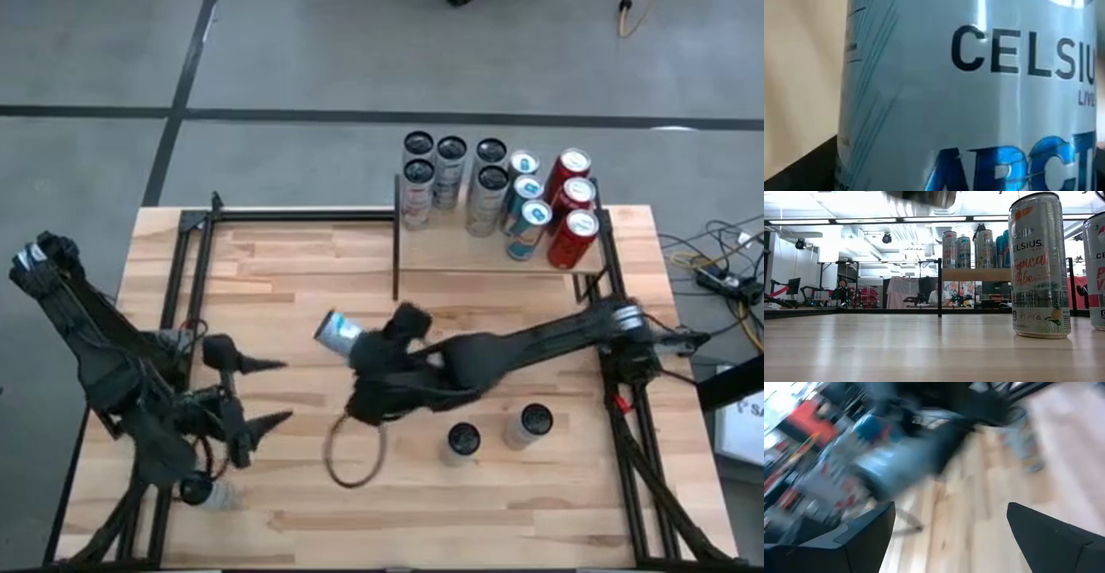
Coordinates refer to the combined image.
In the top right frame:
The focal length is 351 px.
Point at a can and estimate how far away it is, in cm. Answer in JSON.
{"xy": [967, 86], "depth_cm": 6.5}
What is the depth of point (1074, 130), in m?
0.069
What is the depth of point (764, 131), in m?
0.329
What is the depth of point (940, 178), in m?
0.063
